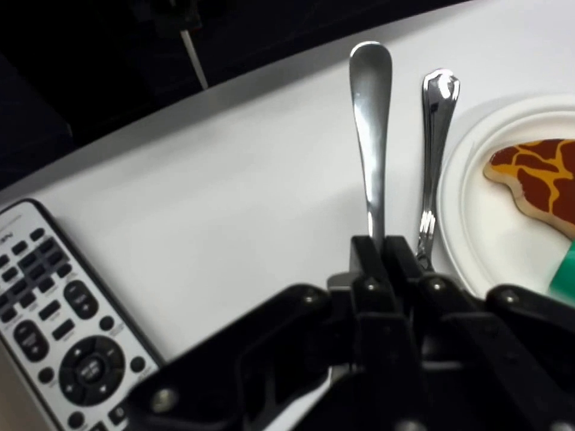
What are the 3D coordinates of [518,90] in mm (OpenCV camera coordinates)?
(142, -77, 267)

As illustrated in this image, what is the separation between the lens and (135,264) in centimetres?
24.2

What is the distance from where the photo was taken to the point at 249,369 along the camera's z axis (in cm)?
9.5

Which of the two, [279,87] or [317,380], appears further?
[279,87]

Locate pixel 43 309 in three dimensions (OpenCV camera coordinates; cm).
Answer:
(-11.6, 4.5, 21.2)

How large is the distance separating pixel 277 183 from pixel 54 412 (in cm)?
15.5

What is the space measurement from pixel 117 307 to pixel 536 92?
26.9 centimetres

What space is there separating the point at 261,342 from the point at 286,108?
198 mm

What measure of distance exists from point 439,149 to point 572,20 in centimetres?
14.0

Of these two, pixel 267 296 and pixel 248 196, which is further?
pixel 248 196

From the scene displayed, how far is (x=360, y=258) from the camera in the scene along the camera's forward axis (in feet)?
0.491

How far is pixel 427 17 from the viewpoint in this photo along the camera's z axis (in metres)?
0.293

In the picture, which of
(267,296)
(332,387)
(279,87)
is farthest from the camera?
(279,87)

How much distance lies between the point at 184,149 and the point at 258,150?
0.045 meters

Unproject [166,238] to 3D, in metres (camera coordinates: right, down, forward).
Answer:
(-0.067, 0.013, 0.247)

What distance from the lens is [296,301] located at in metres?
0.117

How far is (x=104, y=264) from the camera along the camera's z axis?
0.243 m

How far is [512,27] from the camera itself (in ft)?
0.937

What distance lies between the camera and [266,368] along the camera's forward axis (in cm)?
10.1

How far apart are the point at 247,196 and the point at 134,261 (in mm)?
71

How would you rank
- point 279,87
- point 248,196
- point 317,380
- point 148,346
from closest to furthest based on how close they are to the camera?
point 317,380, point 148,346, point 248,196, point 279,87

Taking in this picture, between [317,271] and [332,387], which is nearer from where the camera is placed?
[332,387]

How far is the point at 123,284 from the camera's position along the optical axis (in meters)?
0.238
